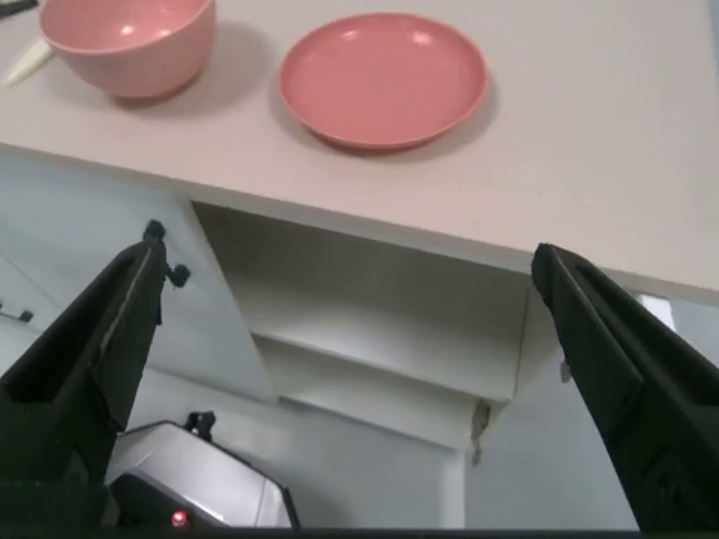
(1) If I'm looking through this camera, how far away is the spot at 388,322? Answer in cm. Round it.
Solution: Estimated at 74 cm.
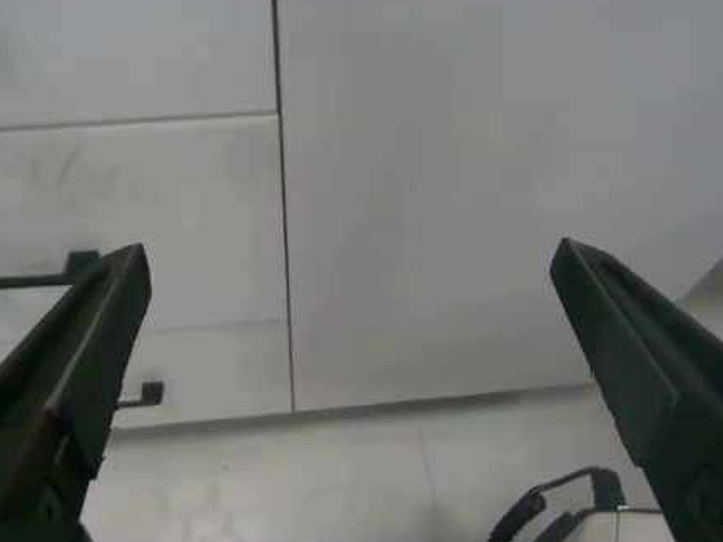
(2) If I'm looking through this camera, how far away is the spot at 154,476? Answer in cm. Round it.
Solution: Estimated at 68 cm.
